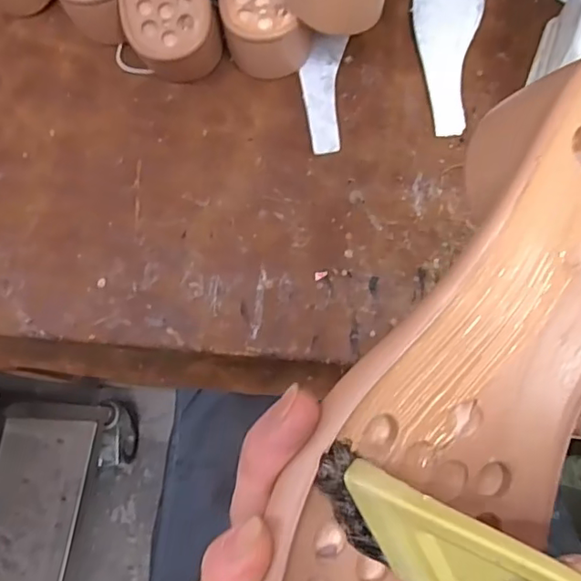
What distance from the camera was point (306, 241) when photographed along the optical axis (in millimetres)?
423

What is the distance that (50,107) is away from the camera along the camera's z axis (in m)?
0.465

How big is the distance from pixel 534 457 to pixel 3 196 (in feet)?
1.382

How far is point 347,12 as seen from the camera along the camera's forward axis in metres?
0.396

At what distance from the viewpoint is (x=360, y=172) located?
1.412ft

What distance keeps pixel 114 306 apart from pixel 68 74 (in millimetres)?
198

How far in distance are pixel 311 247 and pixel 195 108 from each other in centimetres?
14.8

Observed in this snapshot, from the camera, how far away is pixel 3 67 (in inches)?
18.75

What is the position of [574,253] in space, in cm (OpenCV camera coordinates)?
(8.7, -1.1, 16.7)

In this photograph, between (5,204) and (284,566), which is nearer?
(284,566)

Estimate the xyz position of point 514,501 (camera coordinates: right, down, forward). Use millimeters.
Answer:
(72, 68, 178)

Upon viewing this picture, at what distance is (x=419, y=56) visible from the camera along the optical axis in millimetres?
444

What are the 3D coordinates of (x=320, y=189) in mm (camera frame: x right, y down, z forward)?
(24, -77, 430)

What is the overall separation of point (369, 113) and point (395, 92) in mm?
27

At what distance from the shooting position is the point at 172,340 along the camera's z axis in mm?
414

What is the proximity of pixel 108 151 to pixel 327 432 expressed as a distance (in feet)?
1.184

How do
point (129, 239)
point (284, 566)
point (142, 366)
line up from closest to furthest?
point (284, 566), point (129, 239), point (142, 366)

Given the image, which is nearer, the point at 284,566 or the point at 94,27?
the point at 284,566

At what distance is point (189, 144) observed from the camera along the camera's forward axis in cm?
44.8

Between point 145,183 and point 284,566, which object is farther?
point 145,183

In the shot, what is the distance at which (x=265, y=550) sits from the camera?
152 millimetres

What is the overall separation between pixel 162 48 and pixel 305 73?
10.9 centimetres

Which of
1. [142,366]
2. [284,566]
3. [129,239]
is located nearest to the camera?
[284,566]
